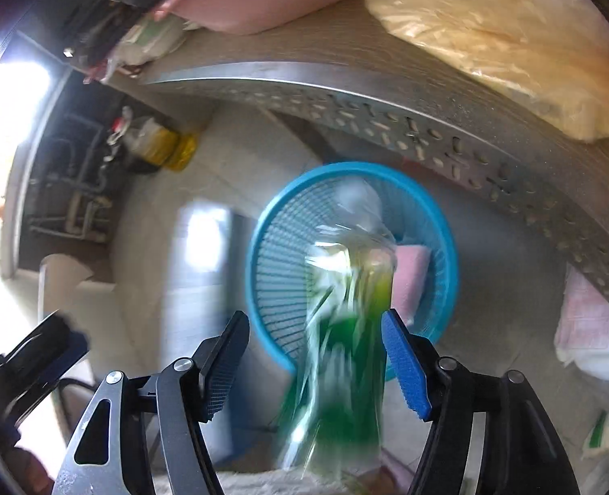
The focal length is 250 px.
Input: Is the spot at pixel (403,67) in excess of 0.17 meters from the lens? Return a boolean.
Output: false
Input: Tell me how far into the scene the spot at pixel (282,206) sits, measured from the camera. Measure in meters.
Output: 0.315 meters
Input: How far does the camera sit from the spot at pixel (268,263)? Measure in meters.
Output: 0.336 meters
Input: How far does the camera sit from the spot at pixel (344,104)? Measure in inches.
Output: 5.3 inches
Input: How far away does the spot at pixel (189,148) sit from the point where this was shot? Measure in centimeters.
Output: 83.0 centimeters
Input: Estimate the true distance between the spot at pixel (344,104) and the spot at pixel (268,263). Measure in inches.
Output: 9.5 inches
